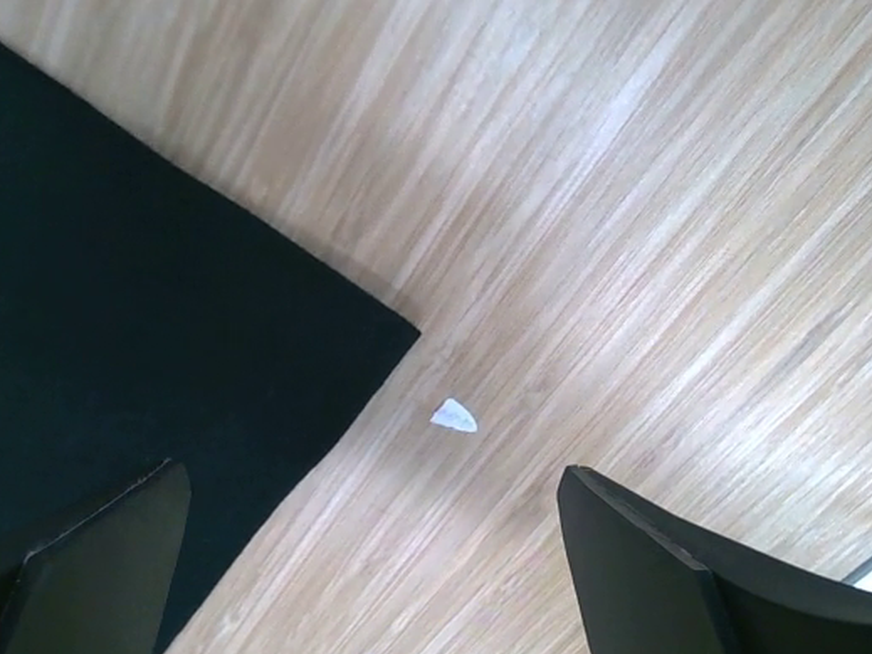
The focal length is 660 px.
Suppose a robot drags the black cloth at (66, 315) a little to the right. Relative to the image, is that away from the centre or toward the centre?

toward the centre

If we cropped this photo down to only its right half, would the part of the black cloth at (66, 315) still be in it?

no

